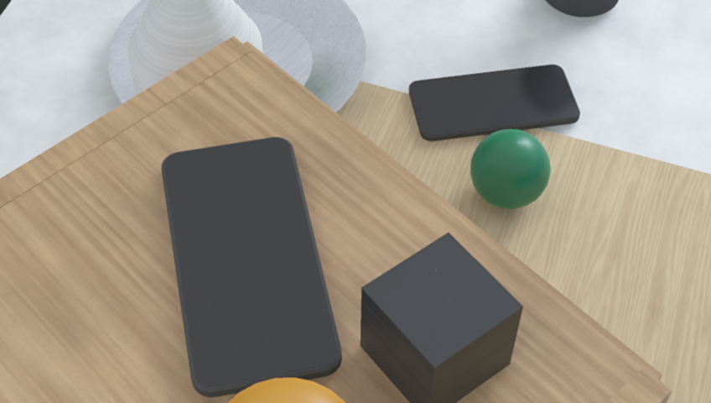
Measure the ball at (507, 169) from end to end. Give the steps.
Physical span: about 6.5 cm
Opposite edges: (470, 169), (550, 169)
Span in pixels = 550 - 470 = 80 px
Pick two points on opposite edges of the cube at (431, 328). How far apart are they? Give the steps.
Physical span: about 6.8 cm
Opposite edges: (383, 371), (492, 275)
Span in pixels = sqrt((492 - 383)^2 + (371 - 275)^2) = 145 px
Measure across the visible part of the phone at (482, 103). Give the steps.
Physical span: about 14.7 cm
Opposite edges: (414, 112), (572, 92)
Span in pixels = sqrt((572 - 414)^2 + (112 - 92)^2) = 159 px
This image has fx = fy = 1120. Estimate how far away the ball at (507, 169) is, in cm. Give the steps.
Depth = focal length * physical span / span in pixels = 1120 * 6.5 / 80 = 91.0 cm
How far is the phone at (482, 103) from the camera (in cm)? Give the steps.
Depth = focal length * physical span / span in pixels = 1120 * 14.7 / 159 = 103.5 cm
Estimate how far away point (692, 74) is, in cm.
104.7
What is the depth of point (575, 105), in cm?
100.9
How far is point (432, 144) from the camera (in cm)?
99.0
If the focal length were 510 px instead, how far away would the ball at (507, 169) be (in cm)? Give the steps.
Depth = focal length * physical span / span in pixels = 510 * 6.5 / 80 = 41.4 cm
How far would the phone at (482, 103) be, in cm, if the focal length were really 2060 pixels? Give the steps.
Depth = focal length * physical span / span in pixels = 2060 * 14.7 / 159 = 190.5 cm
